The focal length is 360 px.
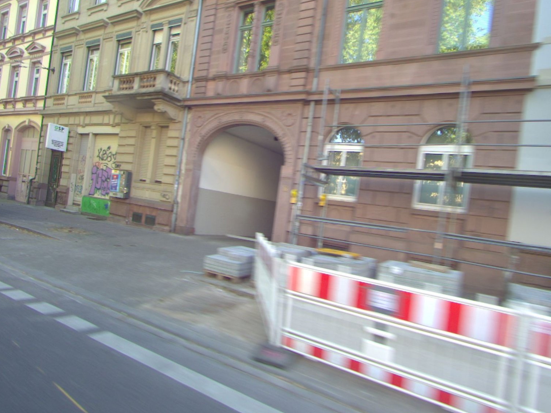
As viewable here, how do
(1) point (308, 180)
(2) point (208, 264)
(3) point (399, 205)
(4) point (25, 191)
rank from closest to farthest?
(2) point (208, 264) → (3) point (399, 205) → (1) point (308, 180) → (4) point (25, 191)

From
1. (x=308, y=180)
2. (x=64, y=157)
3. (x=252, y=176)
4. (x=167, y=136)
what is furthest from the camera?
(x=64, y=157)

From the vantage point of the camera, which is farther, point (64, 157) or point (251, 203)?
point (64, 157)

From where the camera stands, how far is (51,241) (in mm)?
9386

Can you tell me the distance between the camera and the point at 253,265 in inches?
279

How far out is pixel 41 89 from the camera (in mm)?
19263

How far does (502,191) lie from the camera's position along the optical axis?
7.58 metres

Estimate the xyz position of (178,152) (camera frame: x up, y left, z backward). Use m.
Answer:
(1.85, 3.47, -12.95)

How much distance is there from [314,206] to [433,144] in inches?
135

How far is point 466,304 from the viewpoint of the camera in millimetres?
7052

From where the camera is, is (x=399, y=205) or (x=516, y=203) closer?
(x=516, y=203)

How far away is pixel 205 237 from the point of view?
12.8 m

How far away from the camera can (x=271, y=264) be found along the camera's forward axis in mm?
4362

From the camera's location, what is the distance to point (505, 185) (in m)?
7.28

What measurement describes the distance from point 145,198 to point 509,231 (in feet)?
38.9

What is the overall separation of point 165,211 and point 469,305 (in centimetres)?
1004

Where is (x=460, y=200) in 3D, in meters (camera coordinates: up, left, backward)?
(0.12, -4.35, -8.36)

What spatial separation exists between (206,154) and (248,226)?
3906mm

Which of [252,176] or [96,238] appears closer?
[96,238]

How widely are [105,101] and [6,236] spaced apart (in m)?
6.27

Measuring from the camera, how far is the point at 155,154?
45.5 feet

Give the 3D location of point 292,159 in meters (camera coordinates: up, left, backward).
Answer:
(1.30, -0.51, -10.42)

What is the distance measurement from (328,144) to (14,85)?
21.1 m
